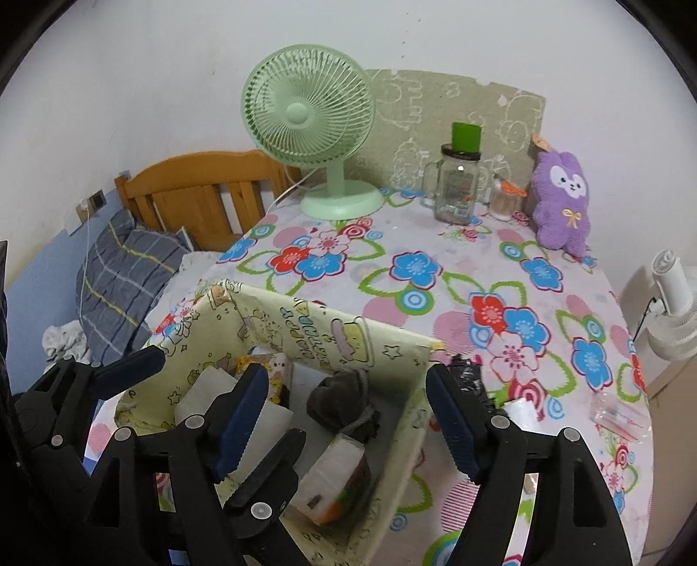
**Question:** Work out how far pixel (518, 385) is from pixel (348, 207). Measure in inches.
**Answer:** about 16.0 in

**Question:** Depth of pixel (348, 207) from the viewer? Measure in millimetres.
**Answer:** about 485 mm

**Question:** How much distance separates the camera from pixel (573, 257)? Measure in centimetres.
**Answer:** about 37.8 cm

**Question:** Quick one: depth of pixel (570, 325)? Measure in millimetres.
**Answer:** about 273 mm

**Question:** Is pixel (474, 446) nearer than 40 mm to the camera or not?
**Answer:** nope

